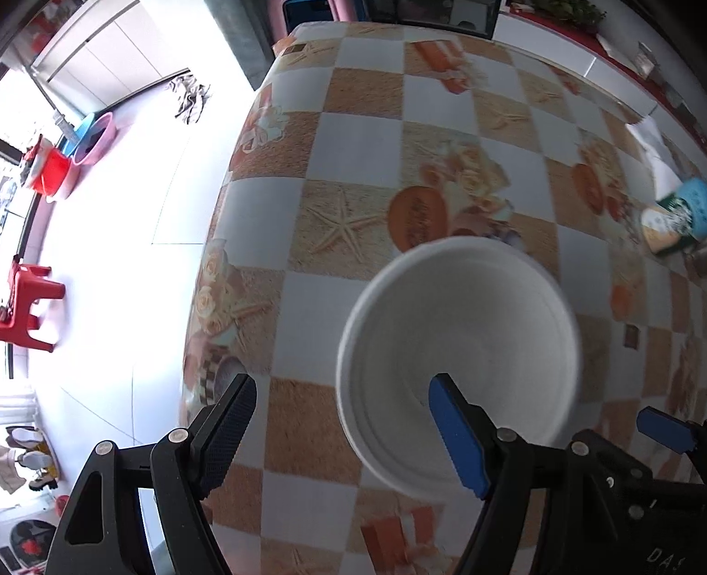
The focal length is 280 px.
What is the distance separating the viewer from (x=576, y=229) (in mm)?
170

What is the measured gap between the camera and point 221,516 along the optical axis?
14.4 centimetres

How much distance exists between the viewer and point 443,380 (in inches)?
3.90

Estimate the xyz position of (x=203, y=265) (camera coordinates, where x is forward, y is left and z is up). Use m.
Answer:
(0.179, 0.105, 0.017)

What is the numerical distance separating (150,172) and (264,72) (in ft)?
2.127

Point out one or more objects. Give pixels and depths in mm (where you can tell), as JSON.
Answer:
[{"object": "white bowl", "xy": [464, 341], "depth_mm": 158}, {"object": "checked tablecloth", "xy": [358, 143], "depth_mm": 191}, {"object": "red stool", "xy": [23, 304]}]

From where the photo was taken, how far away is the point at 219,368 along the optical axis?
0.535 ft

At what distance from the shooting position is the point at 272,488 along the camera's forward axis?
0.493 ft

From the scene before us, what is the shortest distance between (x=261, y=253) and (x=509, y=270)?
0.484ft

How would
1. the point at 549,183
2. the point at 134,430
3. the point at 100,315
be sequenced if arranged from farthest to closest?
1. the point at 100,315
2. the point at 134,430
3. the point at 549,183

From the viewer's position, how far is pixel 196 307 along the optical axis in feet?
0.569

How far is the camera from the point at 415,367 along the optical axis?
15.5cm

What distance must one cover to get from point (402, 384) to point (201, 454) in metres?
0.115

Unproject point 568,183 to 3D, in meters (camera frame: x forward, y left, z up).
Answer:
(0.178, -0.183, 0.091)

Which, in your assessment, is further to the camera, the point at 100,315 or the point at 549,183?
the point at 100,315

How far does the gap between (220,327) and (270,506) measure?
0.131 m

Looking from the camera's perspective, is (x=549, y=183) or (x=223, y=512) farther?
(x=549, y=183)

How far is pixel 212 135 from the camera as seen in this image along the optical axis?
3.048 ft
